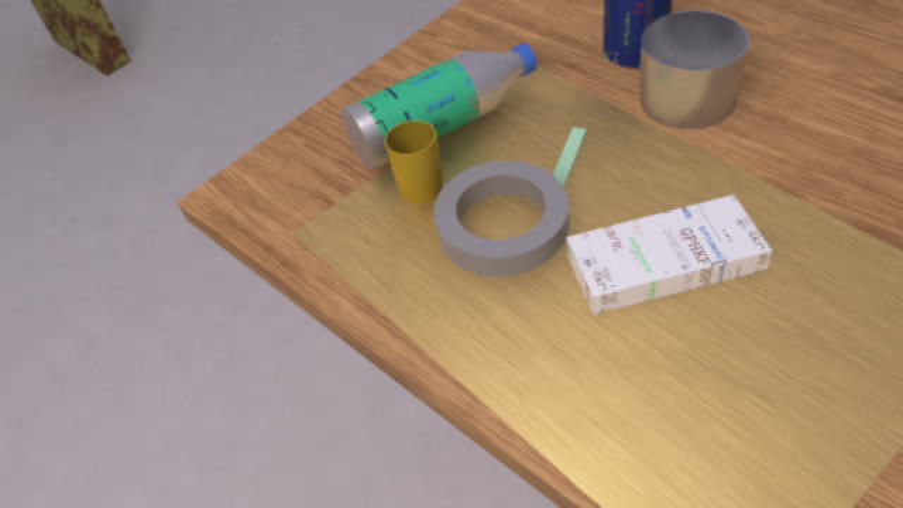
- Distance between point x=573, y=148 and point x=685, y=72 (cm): 11.7
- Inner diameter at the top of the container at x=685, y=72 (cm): 9.0
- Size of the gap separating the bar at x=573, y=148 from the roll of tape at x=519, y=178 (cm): 0.6
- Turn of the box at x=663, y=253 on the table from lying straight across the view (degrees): 12
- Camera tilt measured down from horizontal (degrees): 48
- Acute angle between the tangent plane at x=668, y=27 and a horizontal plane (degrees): 90
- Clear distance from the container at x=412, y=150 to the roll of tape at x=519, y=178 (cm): 1.3
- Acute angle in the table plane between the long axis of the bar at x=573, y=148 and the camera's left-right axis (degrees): 69
